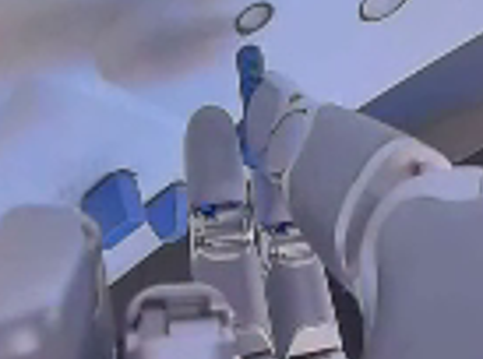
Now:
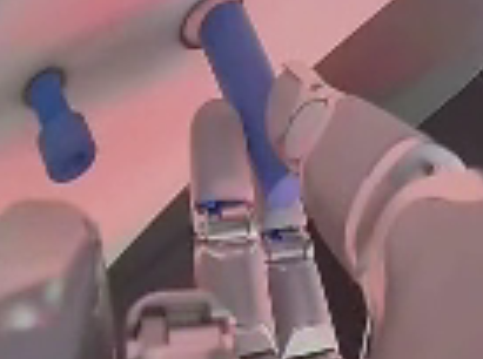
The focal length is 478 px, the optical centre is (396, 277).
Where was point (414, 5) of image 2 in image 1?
out of view
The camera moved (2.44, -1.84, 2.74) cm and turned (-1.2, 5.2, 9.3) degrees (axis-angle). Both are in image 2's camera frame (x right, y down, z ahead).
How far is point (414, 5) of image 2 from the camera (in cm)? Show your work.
Match in image 1: out of view, so can't triangulate
Estimated depth ~ 26.4 cm
